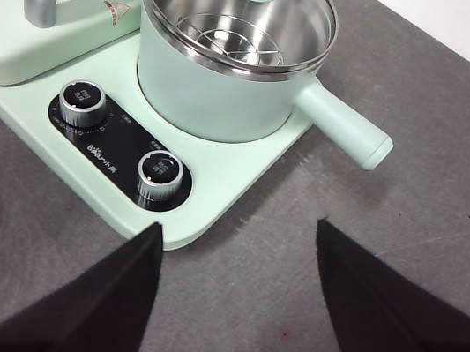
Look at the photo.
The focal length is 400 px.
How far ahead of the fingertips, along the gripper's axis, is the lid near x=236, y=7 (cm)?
The lid near x=236, y=7: 26.3 cm.
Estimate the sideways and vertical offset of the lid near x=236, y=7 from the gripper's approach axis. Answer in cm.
Go 0.2 cm left and 5.3 cm up.
